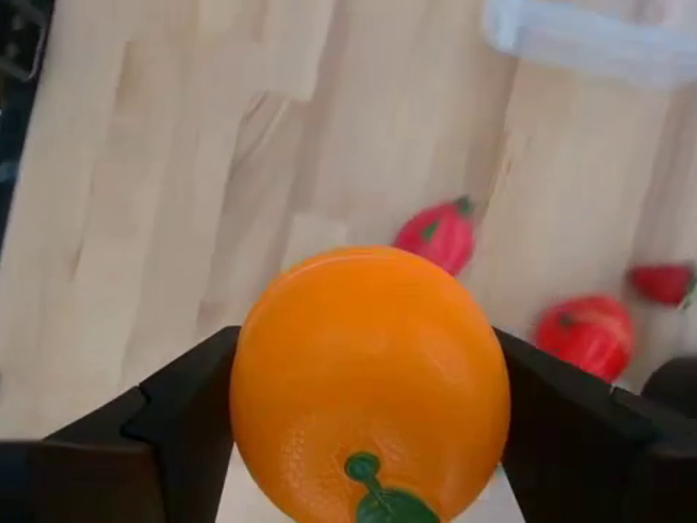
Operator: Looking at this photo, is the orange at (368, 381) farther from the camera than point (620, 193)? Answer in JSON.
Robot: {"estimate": false}
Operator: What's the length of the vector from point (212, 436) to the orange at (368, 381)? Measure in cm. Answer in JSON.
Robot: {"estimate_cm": 2.8}
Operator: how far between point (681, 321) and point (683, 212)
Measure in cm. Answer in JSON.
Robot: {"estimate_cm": 8.0}
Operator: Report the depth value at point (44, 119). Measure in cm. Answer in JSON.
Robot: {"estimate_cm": 32.5}
